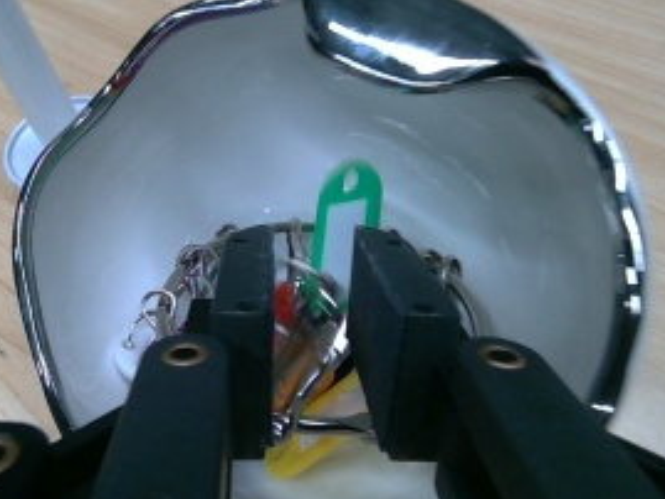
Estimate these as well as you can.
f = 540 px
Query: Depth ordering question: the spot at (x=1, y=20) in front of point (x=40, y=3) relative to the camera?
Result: yes
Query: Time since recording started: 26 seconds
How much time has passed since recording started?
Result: 26 seconds
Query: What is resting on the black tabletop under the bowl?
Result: The tabletop isn't black; it's light wood-coloured, with the bowl on it.
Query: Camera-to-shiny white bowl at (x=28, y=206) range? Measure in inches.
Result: 4.7 in
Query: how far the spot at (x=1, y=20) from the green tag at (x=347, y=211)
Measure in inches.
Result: 5.2 in
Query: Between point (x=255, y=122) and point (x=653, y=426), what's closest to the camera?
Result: point (x=255, y=122)
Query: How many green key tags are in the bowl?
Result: Just one
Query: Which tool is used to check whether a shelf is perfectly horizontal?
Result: A spirit level
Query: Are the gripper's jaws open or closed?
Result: The gripper is open, with a gap between its jaws.
